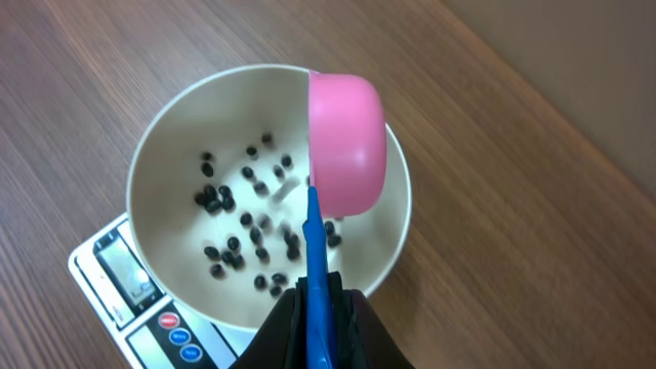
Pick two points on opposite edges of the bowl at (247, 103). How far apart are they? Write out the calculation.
Actual size ≈ 15.2 cm
Edges: (213, 322), (221, 72)
Size in pixels = √((221 − 213)² + (322 − 72)²) = 250 px
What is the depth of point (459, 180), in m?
0.33
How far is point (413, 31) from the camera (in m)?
0.39
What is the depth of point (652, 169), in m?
0.34
